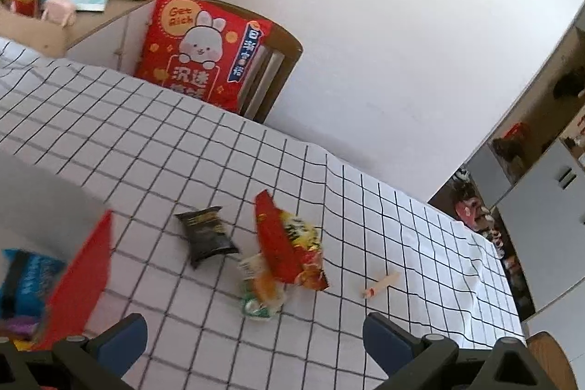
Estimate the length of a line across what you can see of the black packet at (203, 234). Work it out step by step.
Real size ≈ 4.3 cm
Endpoints: (186, 241), (224, 227)
Apparent size = √((224 - 186)² + (241 - 227)²) = 40 px
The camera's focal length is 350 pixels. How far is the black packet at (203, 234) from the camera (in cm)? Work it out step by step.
Depth = focal length × real size / apparent size = 350 × 4.3 / 40 = 37.6 cm
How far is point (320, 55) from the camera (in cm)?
101.5
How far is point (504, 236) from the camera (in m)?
2.14
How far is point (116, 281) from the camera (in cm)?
32.0
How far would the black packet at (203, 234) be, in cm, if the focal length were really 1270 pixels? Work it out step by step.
Depth = focal length × real size / apparent size = 1270 × 4.3 / 40 = 136.5 cm
